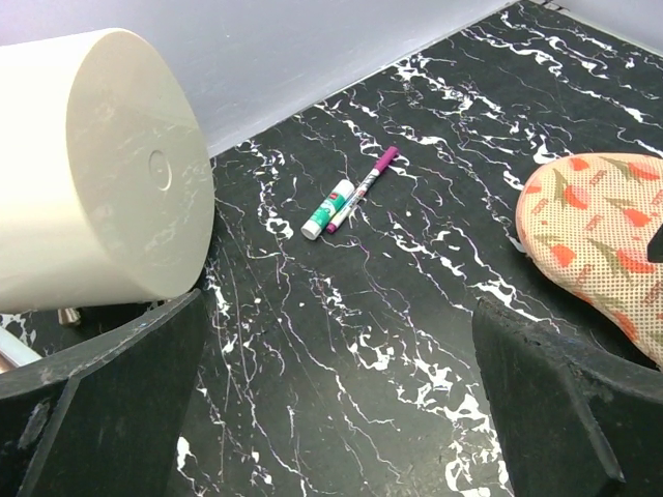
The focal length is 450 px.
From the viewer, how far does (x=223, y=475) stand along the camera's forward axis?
1.209ft

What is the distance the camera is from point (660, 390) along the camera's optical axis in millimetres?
70

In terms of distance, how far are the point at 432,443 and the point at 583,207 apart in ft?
0.81

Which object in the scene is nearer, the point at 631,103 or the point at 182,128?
the point at 182,128

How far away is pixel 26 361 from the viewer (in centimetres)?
34.9

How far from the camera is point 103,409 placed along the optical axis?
8.8cm

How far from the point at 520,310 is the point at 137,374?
0.37 m

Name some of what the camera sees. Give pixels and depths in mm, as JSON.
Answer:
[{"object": "bag", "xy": [601, 228], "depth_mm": 377}]

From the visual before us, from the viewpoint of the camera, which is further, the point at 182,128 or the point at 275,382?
the point at 182,128

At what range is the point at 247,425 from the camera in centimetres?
39.0

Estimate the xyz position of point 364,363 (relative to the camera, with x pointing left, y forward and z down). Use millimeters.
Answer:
(-30, 402, 104)

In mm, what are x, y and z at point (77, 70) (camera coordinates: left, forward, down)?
(178, 317, -125)

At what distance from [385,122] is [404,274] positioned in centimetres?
24.3

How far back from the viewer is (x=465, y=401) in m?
0.36

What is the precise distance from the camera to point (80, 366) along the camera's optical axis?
88 millimetres

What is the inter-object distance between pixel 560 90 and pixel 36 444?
2.110 feet

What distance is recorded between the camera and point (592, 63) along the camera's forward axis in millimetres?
582

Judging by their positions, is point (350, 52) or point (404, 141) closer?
point (404, 141)
